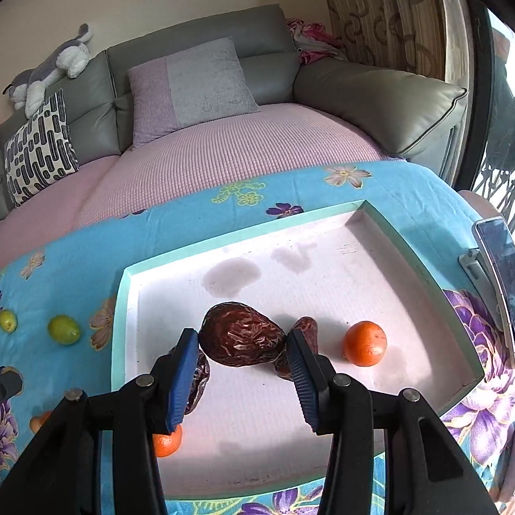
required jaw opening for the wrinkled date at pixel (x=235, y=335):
0.04 meters
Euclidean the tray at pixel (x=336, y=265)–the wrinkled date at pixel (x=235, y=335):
0.16 meters
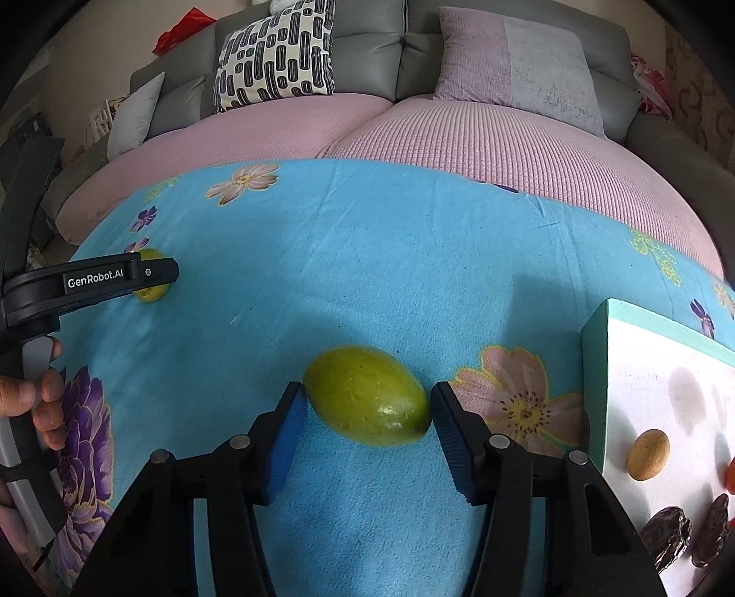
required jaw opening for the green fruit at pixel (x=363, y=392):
0.04 meters
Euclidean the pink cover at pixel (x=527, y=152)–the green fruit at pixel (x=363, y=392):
0.36 meters
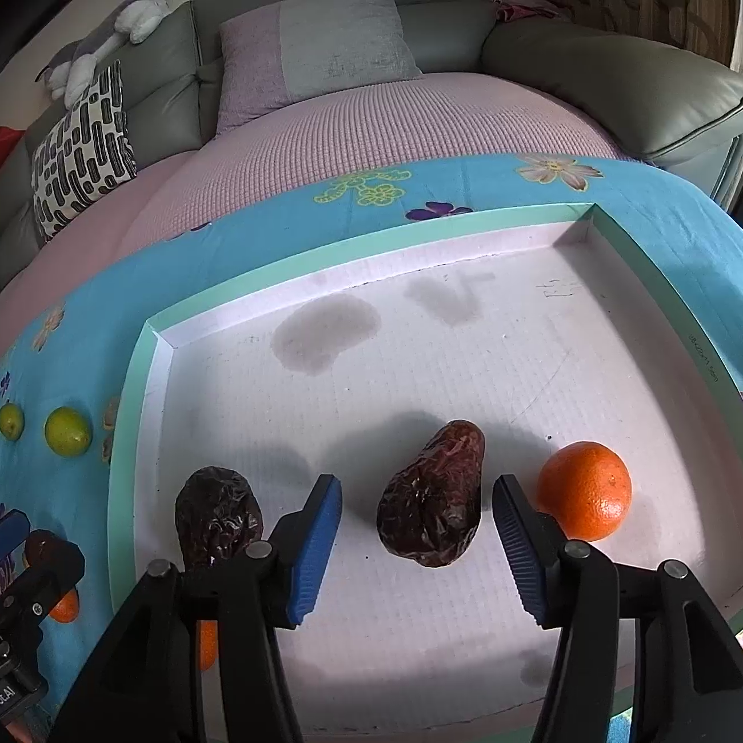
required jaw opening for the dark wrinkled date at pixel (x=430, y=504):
0.03 meters
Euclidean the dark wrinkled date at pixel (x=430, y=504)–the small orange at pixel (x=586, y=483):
0.05 meters
